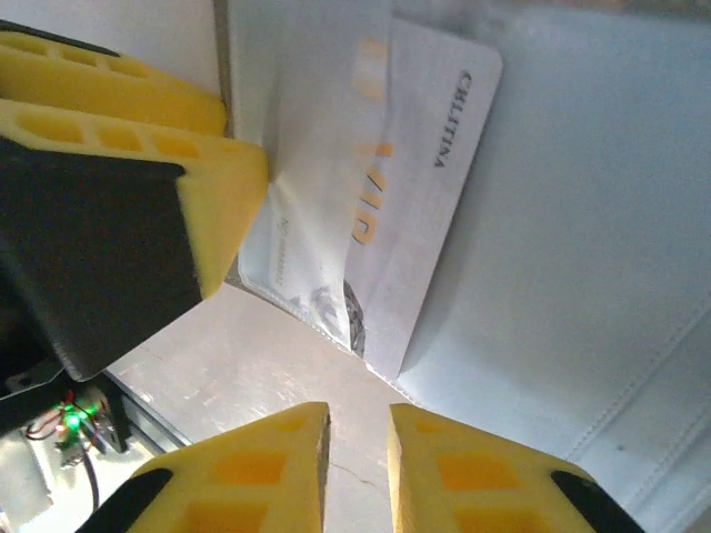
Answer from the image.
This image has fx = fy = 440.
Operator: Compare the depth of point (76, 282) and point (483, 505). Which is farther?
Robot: Point (76, 282).
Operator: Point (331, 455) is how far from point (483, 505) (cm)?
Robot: 12.2 cm.
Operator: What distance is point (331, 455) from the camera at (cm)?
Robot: 17.0 cm.
